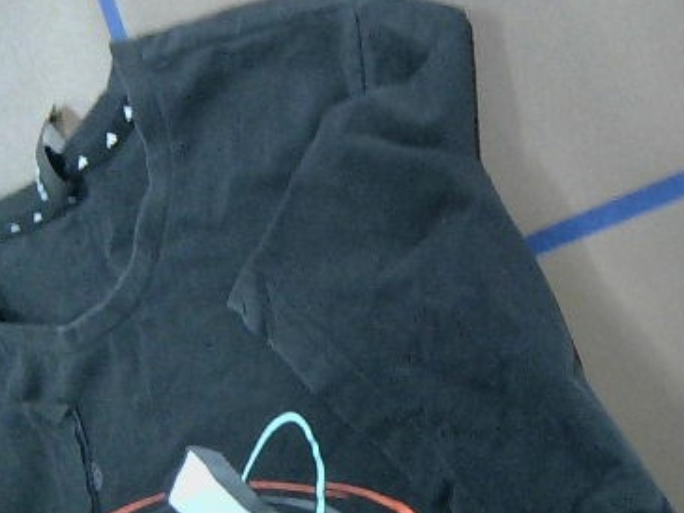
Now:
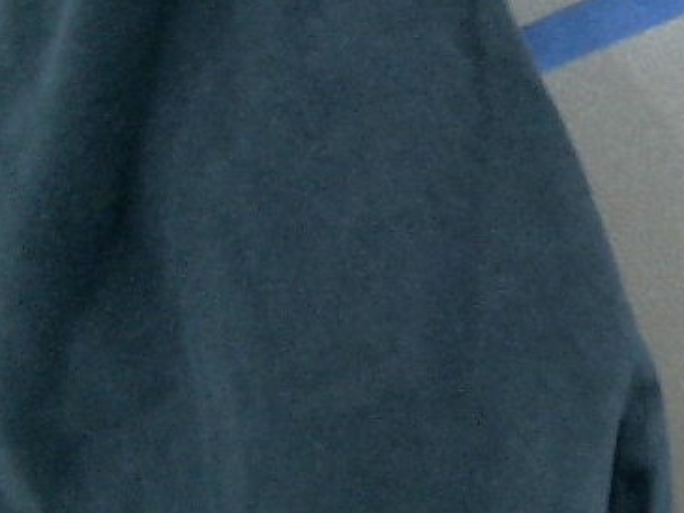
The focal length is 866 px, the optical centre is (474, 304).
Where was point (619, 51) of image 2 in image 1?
[642, 215]
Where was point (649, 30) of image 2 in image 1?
[656, 205]
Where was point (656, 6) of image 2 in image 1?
[659, 194]
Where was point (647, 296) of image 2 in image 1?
[659, 332]
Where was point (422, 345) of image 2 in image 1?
[552, 355]
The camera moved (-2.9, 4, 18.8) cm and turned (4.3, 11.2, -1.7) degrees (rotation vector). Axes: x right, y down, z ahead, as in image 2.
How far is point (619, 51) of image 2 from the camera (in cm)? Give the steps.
In image 1: (642, 215)
Lens distortion: small
Corrected for the turn = (642, 215) rotated by (-4.3, -11.2, 1.7) degrees = (472, 284)
Parallax in y = 284 − 51 = 233 px
Pixels from centre = 284 − 304 = -20 px
Depth = (focal length × move down − pixels from centre × move ahead) ÷ parallax = (866 × 4 − (-20) × 18.8) ÷ 233 = (3464 − (-376)) ÷ 233 = 3840 ÷ 233 = 16.5 cm
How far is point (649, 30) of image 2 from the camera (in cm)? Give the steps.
In image 1: (656, 205)
Lens distortion: small
Corrected for the turn = (656, 205) rotated by (-4.3, -11.2, 1.7) degrees = (485, 275)
Parallax in y = 275 − 30 = 245 px
Pixels from centre = 275 − 304 = -29 px
Depth = (focal length × move down − pixels from centre × move ahead) ÷ parallax = (866 × 4 − (-29) × 18.8) ÷ 245 = (3464 − (-545.2)) ÷ 245 = 4009.2 ÷ 245 = 16.4 cm
